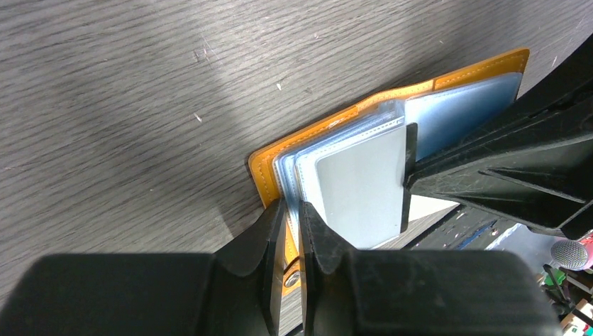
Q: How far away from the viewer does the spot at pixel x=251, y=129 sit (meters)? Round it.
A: From the viewpoint of this photo, the spot at pixel x=251, y=129 is 0.13 meters away.
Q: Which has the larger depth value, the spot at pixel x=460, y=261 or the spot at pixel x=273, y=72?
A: Depth comparison of the spot at pixel x=460, y=261 and the spot at pixel x=273, y=72: the farther is the spot at pixel x=273, y=72.
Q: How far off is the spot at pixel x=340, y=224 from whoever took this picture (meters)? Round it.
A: The depth of the spot at pixel x=340, y=224 is 0.17 meters.
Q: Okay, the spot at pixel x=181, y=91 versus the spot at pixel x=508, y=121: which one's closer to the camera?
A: Checking the spot at pixel x=181, y=91 against the spot at pixel x=508, y=121, the one with less depth is the spot at pixel x=181, y=91.
